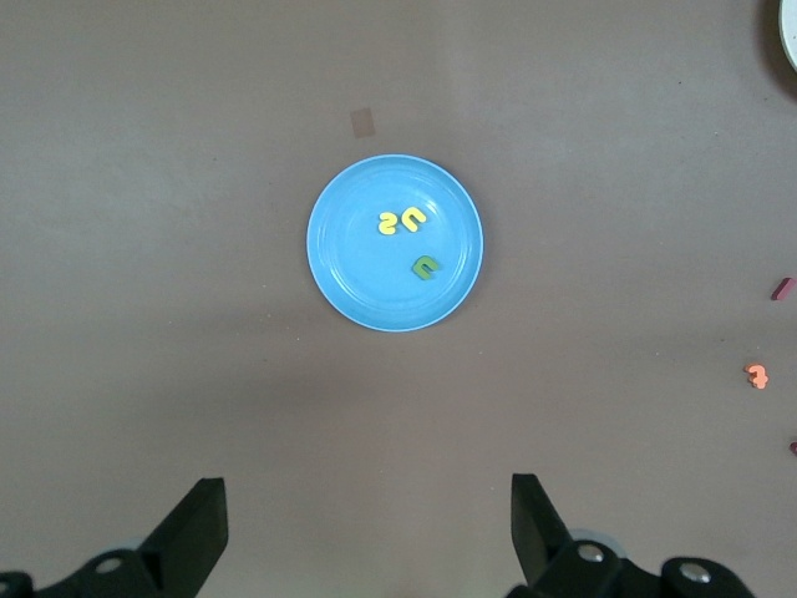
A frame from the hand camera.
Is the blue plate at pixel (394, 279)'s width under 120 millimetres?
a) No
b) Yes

a

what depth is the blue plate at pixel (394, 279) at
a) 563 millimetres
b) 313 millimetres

a

